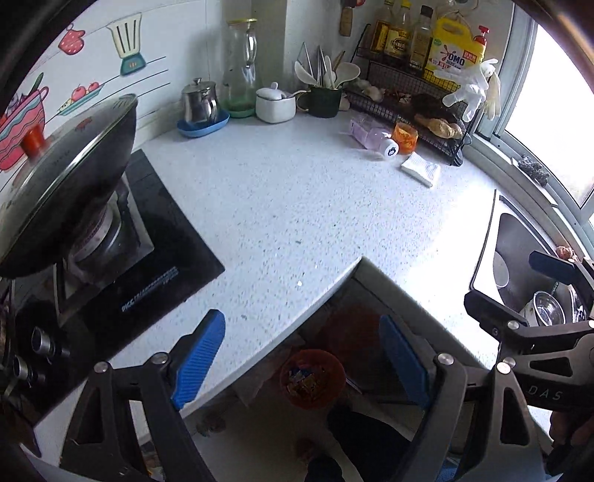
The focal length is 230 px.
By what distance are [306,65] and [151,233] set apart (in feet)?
1.750

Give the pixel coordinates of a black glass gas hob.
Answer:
[163, 252]

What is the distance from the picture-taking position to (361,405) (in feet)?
2.517

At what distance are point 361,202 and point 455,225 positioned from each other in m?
0.181

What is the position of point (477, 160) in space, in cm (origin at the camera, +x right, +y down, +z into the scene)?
(52.9, -26.7, 48.7)

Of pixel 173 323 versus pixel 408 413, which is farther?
pixel 408 413

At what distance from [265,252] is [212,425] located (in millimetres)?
899

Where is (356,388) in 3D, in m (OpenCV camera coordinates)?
(0.218, 0.547, 0.757)

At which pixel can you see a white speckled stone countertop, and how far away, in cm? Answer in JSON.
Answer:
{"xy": [281, 193], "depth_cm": 33.5}

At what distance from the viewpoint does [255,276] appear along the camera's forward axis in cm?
25.5

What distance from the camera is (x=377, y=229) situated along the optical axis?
309 mm

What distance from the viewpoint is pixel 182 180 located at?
34.3 cm

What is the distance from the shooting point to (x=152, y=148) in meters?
0.408

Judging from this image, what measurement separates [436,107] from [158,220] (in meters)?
0.642

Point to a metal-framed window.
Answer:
(549, 122)

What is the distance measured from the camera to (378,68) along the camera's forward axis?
519mm

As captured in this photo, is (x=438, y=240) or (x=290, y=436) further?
(x=290, y=436)

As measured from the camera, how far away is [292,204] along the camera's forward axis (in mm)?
324

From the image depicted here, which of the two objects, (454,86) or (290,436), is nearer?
(454,86)

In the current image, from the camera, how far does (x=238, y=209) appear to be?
0.310m
